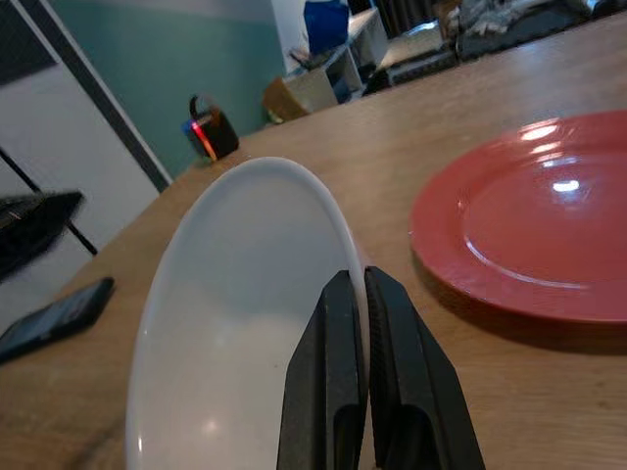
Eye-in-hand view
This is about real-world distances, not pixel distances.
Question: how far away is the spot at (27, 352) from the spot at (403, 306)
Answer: ~51.9 centimetres

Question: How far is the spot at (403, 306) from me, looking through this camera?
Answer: ~8.4 centimetres

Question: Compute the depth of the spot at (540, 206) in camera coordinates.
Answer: ~26.2 centimetres

